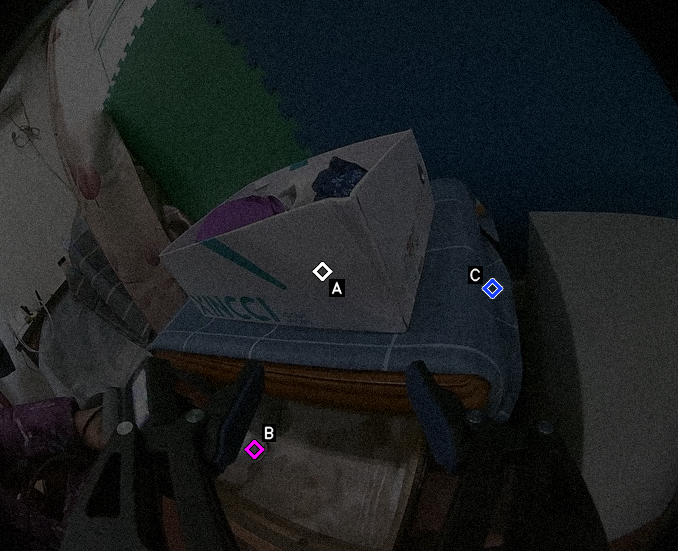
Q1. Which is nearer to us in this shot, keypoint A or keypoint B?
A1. keypoint A

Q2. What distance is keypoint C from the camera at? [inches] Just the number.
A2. 12.2

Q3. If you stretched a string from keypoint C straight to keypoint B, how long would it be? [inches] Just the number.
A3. 18.3

